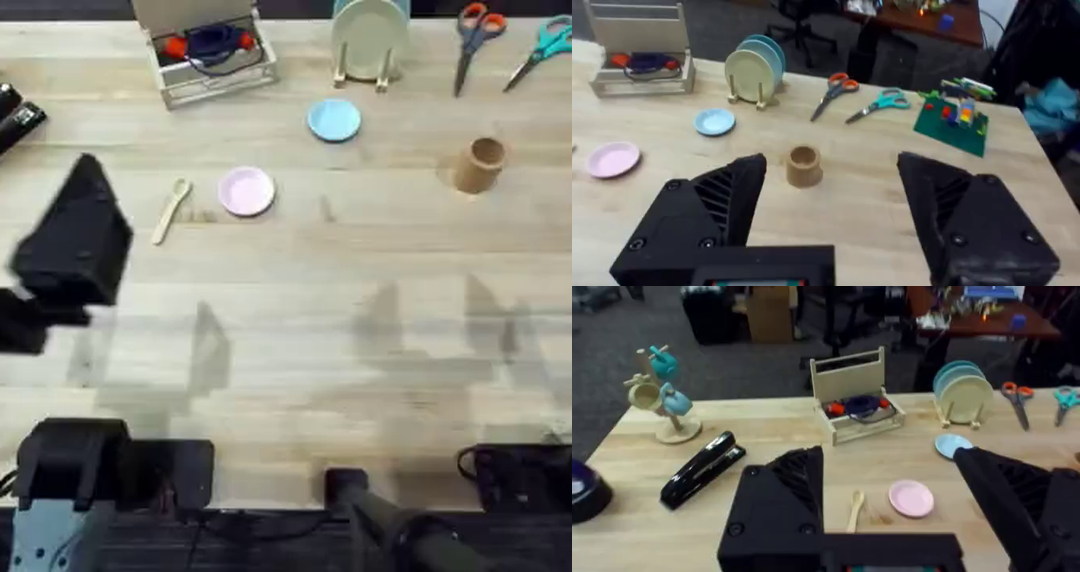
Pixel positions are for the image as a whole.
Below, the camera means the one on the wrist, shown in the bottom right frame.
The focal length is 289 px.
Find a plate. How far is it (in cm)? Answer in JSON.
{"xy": [910, 498], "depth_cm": 52.7}
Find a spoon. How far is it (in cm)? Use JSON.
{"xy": [855, 510], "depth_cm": 51.3}
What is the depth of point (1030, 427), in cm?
67.7
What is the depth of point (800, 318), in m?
2.222
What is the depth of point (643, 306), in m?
3.936
